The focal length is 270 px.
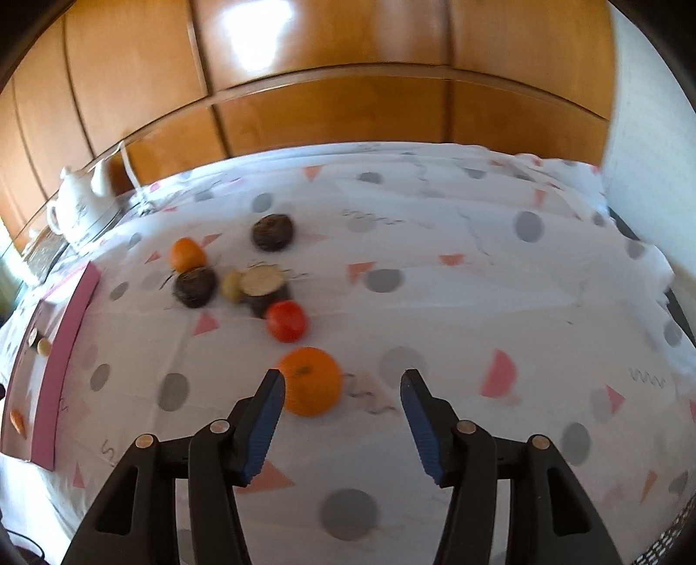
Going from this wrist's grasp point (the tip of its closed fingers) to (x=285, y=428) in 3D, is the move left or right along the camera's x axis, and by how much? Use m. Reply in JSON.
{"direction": "left", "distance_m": 0.034}

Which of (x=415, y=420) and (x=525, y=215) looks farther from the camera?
(x=525, y=215)

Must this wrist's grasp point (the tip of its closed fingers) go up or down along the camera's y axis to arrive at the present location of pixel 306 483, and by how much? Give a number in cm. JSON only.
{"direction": "down", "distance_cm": 5.9}

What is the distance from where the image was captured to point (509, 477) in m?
0.060

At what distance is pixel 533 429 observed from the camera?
0.119 metres

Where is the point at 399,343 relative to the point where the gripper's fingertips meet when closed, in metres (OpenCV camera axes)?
(0.037, -0.010, 0.044)

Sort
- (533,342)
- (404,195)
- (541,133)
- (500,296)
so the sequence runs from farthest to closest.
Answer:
(541,133) > (404,195) > (500,296) > (533,342)

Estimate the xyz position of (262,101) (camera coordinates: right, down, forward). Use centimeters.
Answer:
(-12.8, -32.5, 32.8)

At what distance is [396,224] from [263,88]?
320mm

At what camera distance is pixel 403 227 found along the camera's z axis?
258mm

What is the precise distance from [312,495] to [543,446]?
11.1 cm

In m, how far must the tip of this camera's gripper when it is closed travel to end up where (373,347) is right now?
0.049

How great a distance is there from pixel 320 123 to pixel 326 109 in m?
0.026

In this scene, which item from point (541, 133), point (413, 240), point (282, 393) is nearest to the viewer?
point (282, 393)

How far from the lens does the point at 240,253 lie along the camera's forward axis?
25.9cm

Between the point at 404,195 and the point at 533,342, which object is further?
the point at 404,195

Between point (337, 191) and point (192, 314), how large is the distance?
8.33 inches

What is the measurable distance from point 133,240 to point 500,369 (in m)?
0.472

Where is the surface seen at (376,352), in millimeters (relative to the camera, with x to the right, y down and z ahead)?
(23, 32, 171)

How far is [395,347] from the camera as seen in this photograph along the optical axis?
0.172 m

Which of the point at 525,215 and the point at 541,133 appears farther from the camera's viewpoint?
the point at 541,133

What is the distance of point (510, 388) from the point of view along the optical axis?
14.0cm

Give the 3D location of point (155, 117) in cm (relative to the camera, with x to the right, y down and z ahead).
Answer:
(-35.0, -35.0, 31.8)

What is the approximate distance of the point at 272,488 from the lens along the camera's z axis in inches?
4.57

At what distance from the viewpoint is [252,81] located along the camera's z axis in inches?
11.85

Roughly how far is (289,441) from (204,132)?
1.626 ft

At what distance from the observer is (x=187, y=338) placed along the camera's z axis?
190mm
